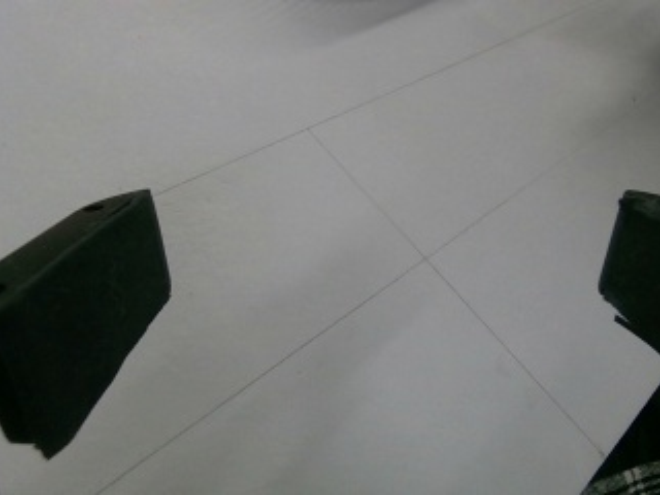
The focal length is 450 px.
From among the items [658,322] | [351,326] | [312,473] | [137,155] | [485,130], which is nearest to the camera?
[658,322]

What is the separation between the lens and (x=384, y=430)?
0.544 feet

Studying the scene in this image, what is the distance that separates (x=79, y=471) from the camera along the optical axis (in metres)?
0.146

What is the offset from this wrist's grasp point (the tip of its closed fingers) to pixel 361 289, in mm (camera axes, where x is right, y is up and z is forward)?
(4, -23, 86)

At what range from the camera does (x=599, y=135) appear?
273 mm

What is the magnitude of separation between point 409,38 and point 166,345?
24.0 cm

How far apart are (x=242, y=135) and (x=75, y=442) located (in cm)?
14.8

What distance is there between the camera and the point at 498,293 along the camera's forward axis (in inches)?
8.01

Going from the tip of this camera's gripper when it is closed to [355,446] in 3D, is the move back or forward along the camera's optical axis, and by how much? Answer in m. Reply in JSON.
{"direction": "forward", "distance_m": 0.054}

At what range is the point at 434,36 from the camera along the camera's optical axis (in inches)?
11.64

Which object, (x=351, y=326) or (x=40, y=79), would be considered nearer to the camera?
(x=351, y=326)

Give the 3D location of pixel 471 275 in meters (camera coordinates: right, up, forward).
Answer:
(0.066, -0.013, 0.206)

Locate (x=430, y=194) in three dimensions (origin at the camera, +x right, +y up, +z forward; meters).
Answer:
(0.051, 0.027, 0.227)

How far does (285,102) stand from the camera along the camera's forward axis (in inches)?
9.59

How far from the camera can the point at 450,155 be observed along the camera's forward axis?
24.3 cm

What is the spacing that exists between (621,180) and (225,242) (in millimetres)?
229

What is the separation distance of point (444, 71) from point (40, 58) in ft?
0.732

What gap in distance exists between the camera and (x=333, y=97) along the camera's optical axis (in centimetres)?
25.1

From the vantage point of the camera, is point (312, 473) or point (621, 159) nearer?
point (312, 473)

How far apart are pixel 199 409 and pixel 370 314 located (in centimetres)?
7.5

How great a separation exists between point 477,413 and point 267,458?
3.26 inches

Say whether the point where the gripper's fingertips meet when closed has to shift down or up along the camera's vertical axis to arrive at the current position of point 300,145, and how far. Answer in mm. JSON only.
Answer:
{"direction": "up", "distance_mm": 47}

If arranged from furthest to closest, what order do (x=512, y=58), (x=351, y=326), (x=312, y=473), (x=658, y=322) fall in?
(x=512, y=58) > (x=351, y=326) > (x=312, y=473) > (x=658, y=322)

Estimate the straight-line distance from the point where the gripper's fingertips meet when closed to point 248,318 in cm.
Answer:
9.0

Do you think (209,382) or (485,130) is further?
(485,130)

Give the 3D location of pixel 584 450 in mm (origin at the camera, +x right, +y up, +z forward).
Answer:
(102, -81, 173)

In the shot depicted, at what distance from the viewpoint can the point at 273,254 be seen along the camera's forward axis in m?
0.196
